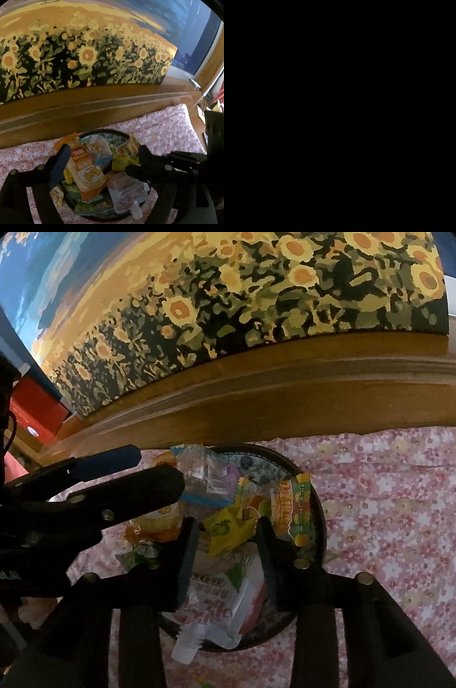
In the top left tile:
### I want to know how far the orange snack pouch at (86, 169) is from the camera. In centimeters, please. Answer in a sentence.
The z-distance from the camera to the orange snack pouch at (86, 169) is 11.8 cm.

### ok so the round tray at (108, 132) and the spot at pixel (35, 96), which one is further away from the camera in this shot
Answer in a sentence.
Seen from the camera, of the round tray at (108, 132) and the spot at pixel (35, 96) the further one is the round tray at (108, 132).

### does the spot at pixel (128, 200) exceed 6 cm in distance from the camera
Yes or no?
yes

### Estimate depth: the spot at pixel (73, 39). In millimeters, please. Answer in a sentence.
The estimated depth of the spot at pixel (73, 39) from the camera is 103 mm.

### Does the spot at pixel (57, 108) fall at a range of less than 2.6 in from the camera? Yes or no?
no

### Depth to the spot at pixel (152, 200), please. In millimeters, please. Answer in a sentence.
The spot at pixel (152, 200) appears at a camera distance of 146 mm.

